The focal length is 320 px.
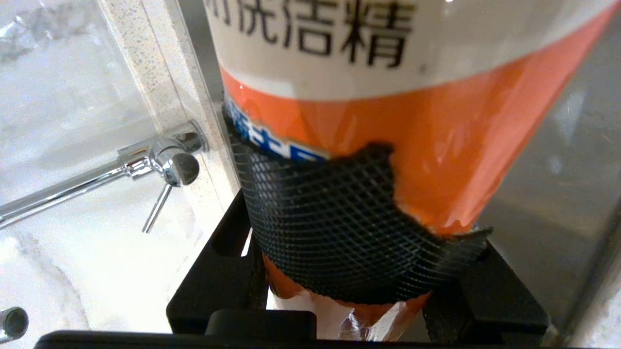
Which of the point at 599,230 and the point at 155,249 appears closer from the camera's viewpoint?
the point at 599,230

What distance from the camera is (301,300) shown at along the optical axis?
85mm

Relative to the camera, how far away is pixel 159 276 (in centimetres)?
55.9

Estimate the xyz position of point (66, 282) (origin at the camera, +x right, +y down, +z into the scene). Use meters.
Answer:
(-0.370, 0.158, 0.471)

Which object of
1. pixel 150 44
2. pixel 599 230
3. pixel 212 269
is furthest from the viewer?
pixel 150 44

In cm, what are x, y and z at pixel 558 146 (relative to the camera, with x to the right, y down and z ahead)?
(24.5, -3.1, 30.9)

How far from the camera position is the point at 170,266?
0.565 meters

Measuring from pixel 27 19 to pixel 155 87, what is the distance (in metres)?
0.142

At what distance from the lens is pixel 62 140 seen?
0.400m

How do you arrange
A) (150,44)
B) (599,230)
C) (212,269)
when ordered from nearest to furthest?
(212,269), (599,230), (150,44)

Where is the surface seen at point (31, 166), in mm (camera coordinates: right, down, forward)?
(-351, -14, 391)

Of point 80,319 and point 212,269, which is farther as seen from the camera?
point 80,319

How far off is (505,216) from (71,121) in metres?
0.565

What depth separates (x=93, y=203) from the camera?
453 mm

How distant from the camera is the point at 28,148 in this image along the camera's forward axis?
1.256ft

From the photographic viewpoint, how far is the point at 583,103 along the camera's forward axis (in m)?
0.278

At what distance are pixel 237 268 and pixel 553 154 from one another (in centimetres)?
35.5

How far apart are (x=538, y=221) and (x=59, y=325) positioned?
69.6cm

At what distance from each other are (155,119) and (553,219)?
20.60 inches

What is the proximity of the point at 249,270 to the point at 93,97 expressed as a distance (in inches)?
17.21

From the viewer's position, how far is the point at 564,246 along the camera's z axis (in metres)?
0.344

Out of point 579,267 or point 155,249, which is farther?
point 155,249

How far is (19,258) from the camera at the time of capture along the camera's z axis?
1.396 feet
